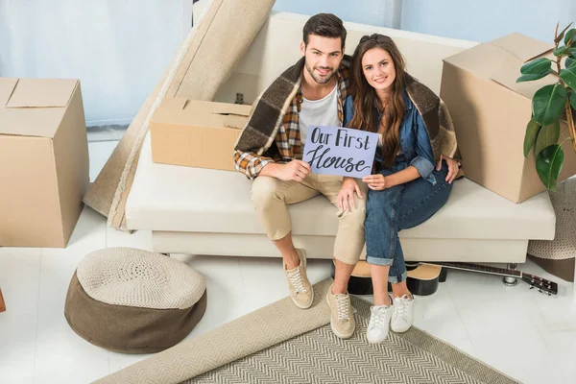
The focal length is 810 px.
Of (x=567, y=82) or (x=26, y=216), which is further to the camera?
(x=26, y=216)

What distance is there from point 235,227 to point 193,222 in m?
0.13

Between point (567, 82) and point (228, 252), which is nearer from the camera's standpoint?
point (567, 82)

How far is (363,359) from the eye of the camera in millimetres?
2316

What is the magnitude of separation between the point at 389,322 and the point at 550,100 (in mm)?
791

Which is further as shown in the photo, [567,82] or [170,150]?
[170,150]

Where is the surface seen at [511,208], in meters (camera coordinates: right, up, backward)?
(0.69, -0.05, -2.51)

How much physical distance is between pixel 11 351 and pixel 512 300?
1524 mm

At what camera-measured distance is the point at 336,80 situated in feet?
7.97

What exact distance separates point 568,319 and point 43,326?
1.59 m

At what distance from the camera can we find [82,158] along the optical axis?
2.93 metres

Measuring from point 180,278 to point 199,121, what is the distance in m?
0.53

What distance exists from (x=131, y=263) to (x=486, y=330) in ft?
3.58

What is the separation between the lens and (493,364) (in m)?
2.31

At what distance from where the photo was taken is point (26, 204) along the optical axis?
2643 mm

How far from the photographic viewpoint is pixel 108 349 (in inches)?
90.7

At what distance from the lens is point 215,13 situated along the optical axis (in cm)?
288

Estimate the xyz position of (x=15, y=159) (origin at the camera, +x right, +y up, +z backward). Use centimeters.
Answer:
(-86, 10, -257)

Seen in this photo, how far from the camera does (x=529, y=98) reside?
2395mm

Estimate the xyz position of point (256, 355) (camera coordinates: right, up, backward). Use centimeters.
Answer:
(-9, -47, -232)

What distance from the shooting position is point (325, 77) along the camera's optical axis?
2332 millimetres
